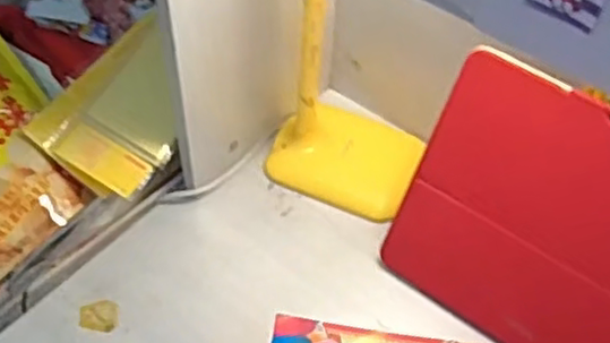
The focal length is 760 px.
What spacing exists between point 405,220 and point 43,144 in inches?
13.39

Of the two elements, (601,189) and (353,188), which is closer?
(601,189)

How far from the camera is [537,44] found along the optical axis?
1.253 feet

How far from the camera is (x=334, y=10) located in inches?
31.48

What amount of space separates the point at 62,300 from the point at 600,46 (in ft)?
1.75

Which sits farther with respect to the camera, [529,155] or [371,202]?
[371,202]

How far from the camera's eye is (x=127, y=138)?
71.3cm

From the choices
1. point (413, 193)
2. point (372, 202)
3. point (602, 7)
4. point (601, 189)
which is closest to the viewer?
point (602, 7)

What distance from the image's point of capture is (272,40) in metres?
0.75

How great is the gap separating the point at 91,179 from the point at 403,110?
33.6 centimetres

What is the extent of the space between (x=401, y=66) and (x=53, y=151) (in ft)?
1.15

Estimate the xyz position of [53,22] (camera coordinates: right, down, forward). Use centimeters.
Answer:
(-25.4, -15.1, 76.2)

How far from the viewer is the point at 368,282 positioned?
70.9 centimetres

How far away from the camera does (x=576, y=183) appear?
2.004ft

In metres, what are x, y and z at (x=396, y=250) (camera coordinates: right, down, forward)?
(0.085, 0.074, 0.711)

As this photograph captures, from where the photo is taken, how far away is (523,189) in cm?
63.9

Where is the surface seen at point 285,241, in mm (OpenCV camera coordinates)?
(-19, 68, 735)

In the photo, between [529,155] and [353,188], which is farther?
[353,188]

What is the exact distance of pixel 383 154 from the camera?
78.4cm

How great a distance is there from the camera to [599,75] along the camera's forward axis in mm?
369

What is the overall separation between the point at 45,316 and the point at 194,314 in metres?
0.14

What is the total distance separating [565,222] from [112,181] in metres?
0.40

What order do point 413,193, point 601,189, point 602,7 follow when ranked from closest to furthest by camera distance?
1. point 602,7
2. point 601,189
3. point 413,193
